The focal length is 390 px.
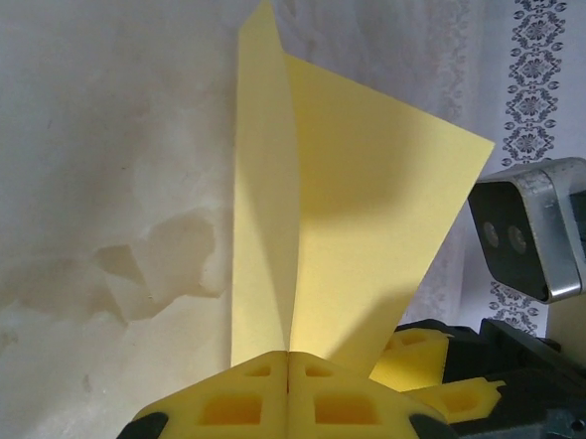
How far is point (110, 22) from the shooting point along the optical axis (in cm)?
8.9

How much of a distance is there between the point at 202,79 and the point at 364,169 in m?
0.054

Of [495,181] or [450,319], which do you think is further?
[450,319]

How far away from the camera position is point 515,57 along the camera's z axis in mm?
649

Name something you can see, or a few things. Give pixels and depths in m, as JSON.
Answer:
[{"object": "paper", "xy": [341, 218], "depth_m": 0.116}]

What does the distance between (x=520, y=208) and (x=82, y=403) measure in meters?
0.134

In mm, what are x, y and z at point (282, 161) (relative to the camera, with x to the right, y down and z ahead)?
(-3, -17, 117)

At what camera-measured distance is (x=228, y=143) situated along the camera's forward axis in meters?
0.126

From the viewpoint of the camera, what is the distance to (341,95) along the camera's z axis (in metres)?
0.117

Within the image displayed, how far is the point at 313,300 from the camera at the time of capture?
11.8cm

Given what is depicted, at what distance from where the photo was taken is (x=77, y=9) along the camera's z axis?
0.082 meters

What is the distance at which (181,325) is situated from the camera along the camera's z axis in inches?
4.43

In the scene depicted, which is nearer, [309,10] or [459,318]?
[309,10]

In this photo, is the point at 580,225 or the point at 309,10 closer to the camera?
the point at 580,225

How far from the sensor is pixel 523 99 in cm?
64.1

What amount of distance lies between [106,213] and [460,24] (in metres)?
0.476

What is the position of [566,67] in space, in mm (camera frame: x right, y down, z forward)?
(424, -236, 614)

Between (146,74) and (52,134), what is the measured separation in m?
0.029
